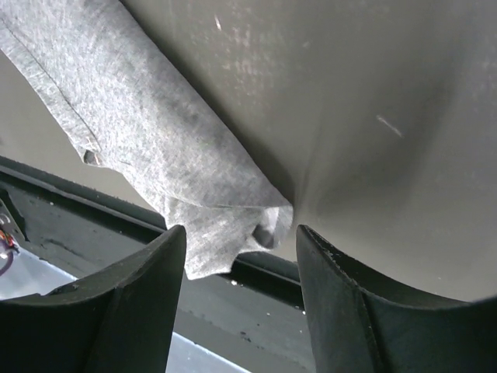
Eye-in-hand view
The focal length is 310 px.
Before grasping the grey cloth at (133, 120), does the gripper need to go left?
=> Yes.
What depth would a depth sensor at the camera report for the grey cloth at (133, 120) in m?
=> Approximately 0.151 m.
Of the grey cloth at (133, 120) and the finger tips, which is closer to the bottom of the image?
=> The finger tips.
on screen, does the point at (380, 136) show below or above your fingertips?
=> Above.
